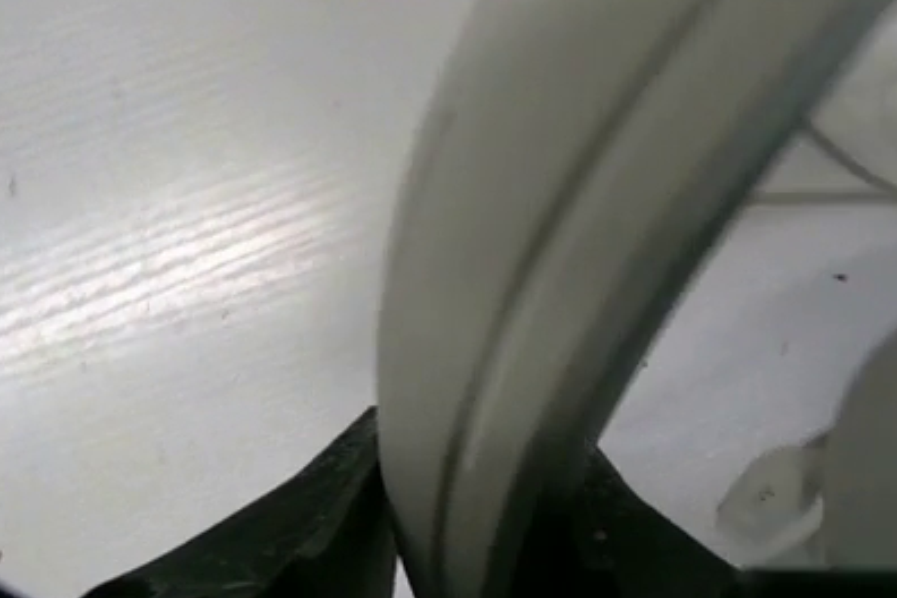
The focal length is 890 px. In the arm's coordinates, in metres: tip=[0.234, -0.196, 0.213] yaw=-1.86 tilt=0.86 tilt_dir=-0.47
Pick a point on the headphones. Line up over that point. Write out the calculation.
Headphones: pixel (544, 306)
Where the gripper would land: (475, 436)
Offset right in the image ≈ -0.001 m
Offset up in the image ≈ 0.022 m
Image right, in the arm's axes = (cos(yaw), sin(yaw)) = (cos(-1.86), sin(-1.86)) = (-0.285, -0.958)
Image up, in the arm's axes = (-sin(yaw), cos(yaw)) = (0.958, -0.285)
Move = offset right × image right + offset up × image up = -0.001 × (-0.285, -0.958) + 0.022 × (0.958, -0.285) = (0.021, -0.005) m
Target = tip + move = (0.234, -0.196) + (0.021, -0.005) = (0.255, -0.201) m
Length of the move = √(0.021² + (-0.005)²) = 0.022 m
Already lined up (within 0.02 m)? 0.022 ≥ 0.02, so no
